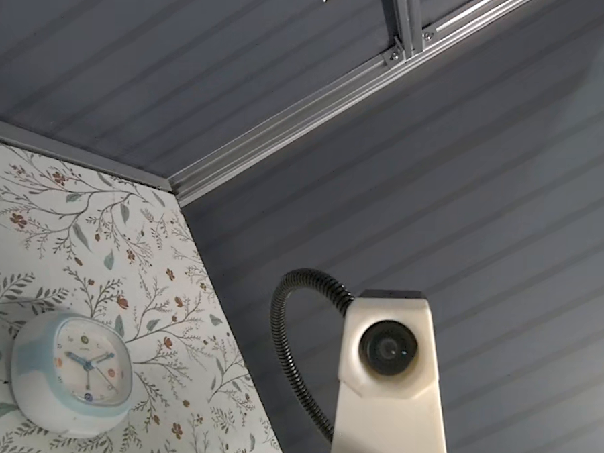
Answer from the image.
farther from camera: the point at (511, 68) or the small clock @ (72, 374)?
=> The point at (511, 68) is the more distant one.
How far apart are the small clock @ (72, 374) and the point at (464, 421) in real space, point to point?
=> ~54.9 cm
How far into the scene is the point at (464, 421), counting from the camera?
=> Its depth is about 66.9 cm.
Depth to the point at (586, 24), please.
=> The point at (586, 24) sits about 67.4 cm away.
